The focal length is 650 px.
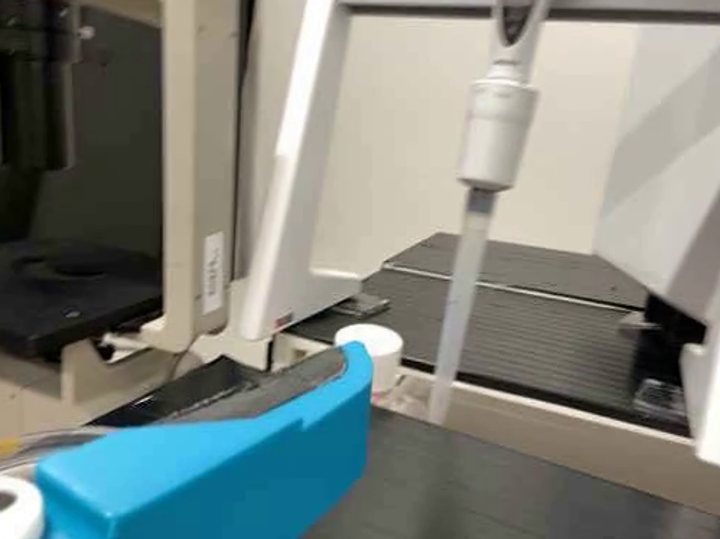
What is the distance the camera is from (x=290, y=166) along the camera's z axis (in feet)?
1.384

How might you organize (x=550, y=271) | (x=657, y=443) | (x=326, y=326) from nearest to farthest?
(x=657, y=443), (x=326, y=326), (x=550, y=271)

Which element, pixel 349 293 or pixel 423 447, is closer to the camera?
pixel 423 447

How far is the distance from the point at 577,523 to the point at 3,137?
0.416 m

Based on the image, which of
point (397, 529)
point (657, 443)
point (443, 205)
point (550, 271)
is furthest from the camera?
point (443, 205)

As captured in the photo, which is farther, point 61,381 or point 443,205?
point 443,205

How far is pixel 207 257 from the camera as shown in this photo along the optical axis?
0.417 metres

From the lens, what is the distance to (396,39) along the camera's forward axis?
47.20 inches

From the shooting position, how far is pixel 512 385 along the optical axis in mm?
411

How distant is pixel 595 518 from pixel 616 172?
0.399 meters

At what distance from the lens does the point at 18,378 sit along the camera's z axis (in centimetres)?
46.8

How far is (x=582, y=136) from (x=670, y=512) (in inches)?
35.79

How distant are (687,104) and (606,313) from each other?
207 millimetres

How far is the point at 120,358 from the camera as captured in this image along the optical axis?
0.478m

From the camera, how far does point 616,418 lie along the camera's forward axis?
0.384 meters

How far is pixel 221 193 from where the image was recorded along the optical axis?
0.416 m

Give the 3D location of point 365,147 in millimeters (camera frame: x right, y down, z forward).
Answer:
(11, -237, 1263)

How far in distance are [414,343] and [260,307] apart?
117 millimetres

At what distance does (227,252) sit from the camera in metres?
0.438

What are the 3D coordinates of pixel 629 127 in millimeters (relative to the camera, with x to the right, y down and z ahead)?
(237, -125, 575)

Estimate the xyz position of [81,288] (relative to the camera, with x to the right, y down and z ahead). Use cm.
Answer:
(-20.1, 1.4, 47.3)

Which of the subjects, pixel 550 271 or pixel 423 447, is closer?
pixel 423 447

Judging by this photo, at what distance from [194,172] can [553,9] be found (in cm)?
22.0
